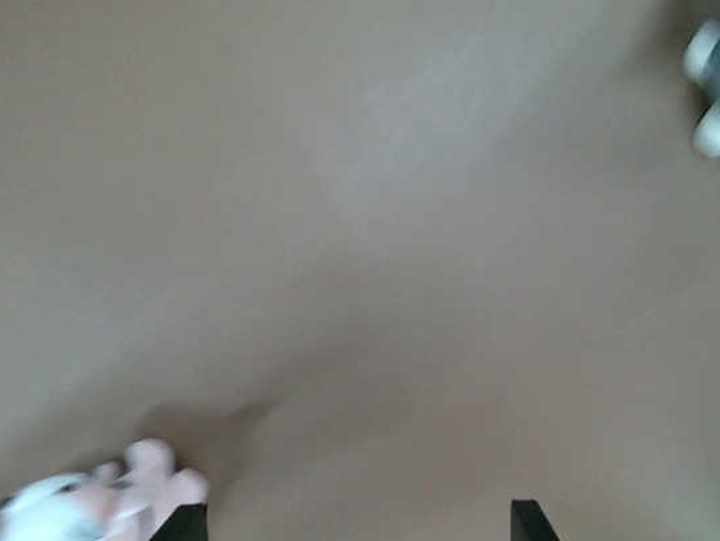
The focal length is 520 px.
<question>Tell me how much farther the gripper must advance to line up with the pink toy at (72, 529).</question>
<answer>Roughly 23.8 cm.</answer>
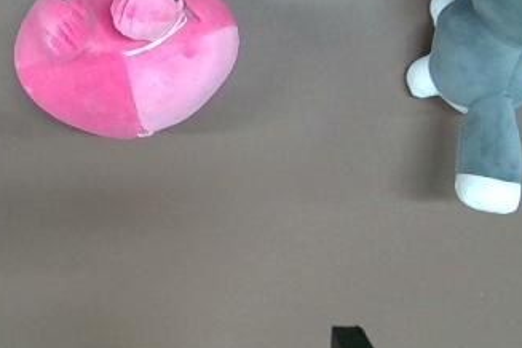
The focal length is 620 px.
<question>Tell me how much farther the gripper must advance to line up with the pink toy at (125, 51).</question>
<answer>Roughly 31.0 cm.</answer>
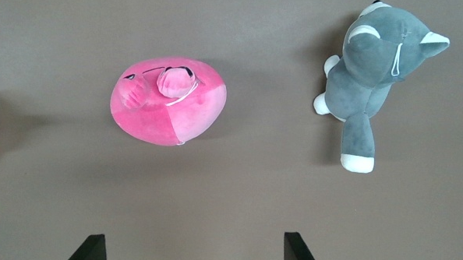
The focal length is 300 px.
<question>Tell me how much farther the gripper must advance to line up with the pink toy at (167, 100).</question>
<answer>Roughly 27.6 cm.</answer>
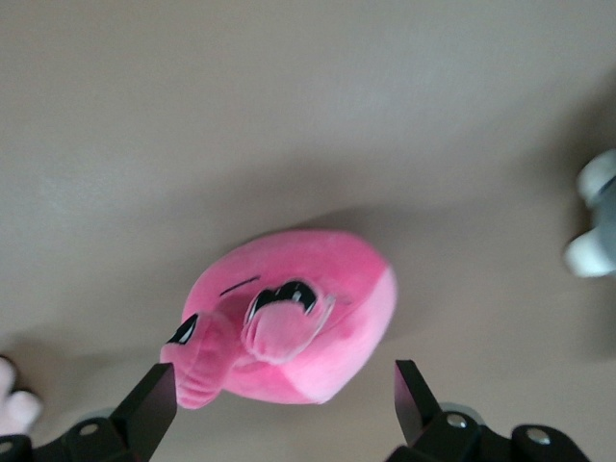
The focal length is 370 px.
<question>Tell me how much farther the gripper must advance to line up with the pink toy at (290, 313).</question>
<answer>Roughly 5.7 cm.</answer>
